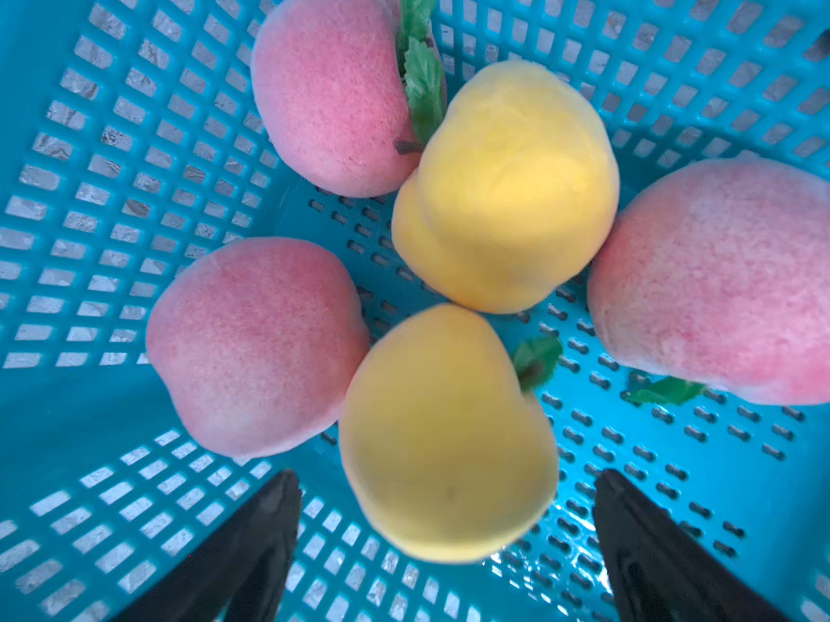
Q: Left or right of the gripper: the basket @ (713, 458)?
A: right
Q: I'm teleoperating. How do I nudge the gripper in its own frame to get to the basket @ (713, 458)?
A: 0.116 metres right, then 0.041 metres down, then 0.044 metres forward
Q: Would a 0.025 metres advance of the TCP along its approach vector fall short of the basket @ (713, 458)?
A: yes
